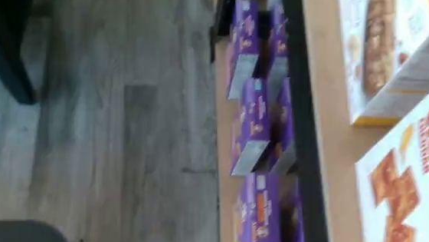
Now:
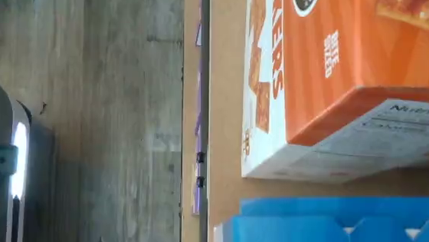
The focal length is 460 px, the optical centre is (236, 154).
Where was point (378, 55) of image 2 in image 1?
out of view
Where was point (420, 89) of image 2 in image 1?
out of view
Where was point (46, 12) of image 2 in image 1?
[86, 151]
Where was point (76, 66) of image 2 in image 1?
[114, 200]
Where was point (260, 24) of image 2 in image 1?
[403, 202]
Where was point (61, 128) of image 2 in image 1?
out of view
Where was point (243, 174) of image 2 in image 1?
out of view
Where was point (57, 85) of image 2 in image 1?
[95, 220]
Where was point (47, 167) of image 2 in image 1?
out of view
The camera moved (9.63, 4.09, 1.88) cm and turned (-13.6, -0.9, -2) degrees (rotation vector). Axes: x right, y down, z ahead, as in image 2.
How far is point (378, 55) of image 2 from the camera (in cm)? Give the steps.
In image 1: out of view, so can't triangulate
Estimated depth: about 12.6 cm
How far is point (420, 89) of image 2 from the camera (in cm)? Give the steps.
In image 1: out of view, so can't triangulate
Estimated depth: about 12.5 cm
